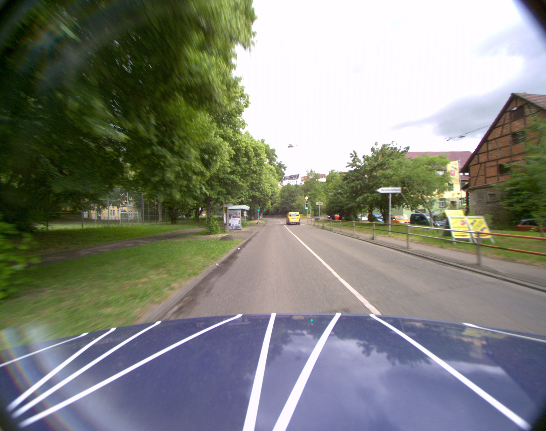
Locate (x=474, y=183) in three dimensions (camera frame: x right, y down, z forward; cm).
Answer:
(2056, -353, 1970)

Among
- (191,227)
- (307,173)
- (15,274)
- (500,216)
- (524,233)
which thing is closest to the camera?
(15,274)

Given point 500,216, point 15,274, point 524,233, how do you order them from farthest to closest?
point 500,216 > point 524,233 > point 15,274

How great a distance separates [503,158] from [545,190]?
55.5 ft

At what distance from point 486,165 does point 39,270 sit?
3129cm

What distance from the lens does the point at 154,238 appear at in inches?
564

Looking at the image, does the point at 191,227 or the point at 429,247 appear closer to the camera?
the point at 429,247

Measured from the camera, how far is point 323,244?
32.1 feet

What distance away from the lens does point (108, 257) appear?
778 centimetres

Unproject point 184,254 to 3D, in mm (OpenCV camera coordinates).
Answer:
(-3697, 1508, 7868)

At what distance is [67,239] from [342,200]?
27.8m

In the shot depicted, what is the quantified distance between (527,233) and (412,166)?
6285 mm

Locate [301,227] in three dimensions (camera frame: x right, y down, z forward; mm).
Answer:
(3213, 1138, 22291)

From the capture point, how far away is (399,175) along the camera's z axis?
466 inches

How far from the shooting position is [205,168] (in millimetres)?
6025

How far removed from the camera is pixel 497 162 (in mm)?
17798

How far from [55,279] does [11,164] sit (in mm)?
3125

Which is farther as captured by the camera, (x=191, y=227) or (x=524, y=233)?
(x=191, y=227)

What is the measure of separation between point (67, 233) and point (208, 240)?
9.16 meters

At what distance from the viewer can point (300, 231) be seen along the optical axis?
1719cm

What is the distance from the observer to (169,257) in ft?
24.0

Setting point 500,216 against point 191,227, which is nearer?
point 500,216

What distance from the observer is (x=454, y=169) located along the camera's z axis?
2504 cm
